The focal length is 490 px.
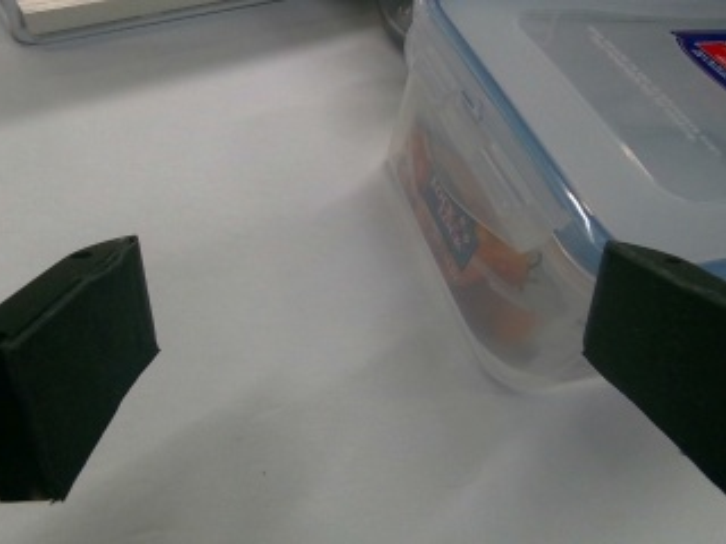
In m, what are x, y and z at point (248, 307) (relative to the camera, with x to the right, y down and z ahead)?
(-0.036, 0.011, 0.152)

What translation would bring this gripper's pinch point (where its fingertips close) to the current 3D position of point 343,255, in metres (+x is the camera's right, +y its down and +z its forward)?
(-0.011, -0.008, 0.060)

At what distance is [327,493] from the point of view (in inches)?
4.92

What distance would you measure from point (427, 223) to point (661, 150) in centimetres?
7.4

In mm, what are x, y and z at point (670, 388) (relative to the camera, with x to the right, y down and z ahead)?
(47, 18, 77)

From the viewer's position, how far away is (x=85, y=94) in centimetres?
19.2

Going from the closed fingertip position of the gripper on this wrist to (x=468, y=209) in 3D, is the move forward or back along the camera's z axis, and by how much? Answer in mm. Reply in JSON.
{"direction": "forward", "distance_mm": 33}

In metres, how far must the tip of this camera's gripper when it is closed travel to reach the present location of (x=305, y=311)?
0.05

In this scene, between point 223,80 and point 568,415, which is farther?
point 223,80

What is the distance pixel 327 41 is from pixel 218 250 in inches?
5.73

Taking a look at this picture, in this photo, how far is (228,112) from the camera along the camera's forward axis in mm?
203

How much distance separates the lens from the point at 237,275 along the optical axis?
158mm

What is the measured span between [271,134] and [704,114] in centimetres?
14.5

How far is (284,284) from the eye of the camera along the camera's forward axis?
0.524 ft

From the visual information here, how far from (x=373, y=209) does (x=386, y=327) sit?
0.05 meters

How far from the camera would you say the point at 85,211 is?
15.9 centimetres

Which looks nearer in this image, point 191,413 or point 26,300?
point 26,300

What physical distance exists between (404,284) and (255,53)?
0.14 metres

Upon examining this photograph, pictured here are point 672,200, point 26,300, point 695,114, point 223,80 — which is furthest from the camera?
point 223,80

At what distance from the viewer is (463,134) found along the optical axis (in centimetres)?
13.7

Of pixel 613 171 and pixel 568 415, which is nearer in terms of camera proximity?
pixel 613 171

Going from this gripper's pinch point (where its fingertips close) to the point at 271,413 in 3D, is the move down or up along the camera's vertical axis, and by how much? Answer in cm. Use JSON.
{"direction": "down", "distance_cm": 3.7}

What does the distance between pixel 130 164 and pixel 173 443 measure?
10.5 cm

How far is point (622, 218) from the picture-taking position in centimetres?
10.9

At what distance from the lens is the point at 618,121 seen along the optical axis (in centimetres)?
13.0

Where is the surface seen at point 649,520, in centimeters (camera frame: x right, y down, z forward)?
(7.9, 6.8, 13.9)

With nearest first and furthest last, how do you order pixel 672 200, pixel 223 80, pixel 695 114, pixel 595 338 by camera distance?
pixel 595 338, pixel 672 200, pixel 695 114, pixel 223 80
